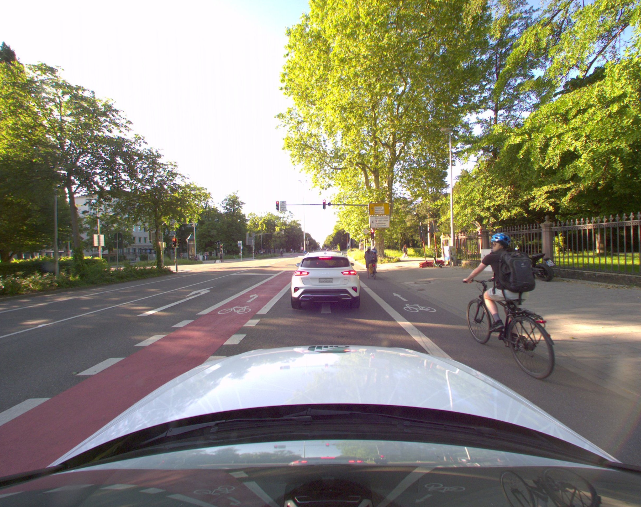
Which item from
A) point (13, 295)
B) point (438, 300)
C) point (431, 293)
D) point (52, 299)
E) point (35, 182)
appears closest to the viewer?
point (438, 300)

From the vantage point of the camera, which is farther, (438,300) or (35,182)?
(35,182)

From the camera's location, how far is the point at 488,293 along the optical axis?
11.9ft

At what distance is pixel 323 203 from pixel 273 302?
52.4 feet

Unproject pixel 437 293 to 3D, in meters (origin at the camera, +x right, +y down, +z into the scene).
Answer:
(3.88, 1.30, 8.37)

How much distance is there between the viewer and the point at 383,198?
2452 centimetres

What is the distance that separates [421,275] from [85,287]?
17.7 m

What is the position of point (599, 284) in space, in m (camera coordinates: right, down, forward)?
(8.10, 0.88, 7.24)

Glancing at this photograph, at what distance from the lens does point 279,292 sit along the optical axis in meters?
9.27

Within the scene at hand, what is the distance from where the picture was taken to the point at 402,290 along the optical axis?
9.56 metres

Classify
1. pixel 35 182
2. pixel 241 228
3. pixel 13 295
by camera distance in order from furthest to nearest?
pixel 241 228
pixel 35 182
pixel 13 295

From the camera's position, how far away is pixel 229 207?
2524 inches

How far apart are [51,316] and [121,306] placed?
1.39 m

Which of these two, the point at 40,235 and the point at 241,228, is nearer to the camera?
the point at 40,235

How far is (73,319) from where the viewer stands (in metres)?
6.22

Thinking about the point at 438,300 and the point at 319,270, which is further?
the point at 438,300

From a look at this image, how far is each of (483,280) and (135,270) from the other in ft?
69.3

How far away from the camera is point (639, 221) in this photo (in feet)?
21.6

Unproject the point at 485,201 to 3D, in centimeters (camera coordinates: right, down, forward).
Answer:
(994, -310, 1501)

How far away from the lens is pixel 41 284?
12080 millimetres

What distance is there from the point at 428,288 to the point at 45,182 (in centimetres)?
2186

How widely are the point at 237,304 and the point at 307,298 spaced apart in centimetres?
241

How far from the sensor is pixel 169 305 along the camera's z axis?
753 cm
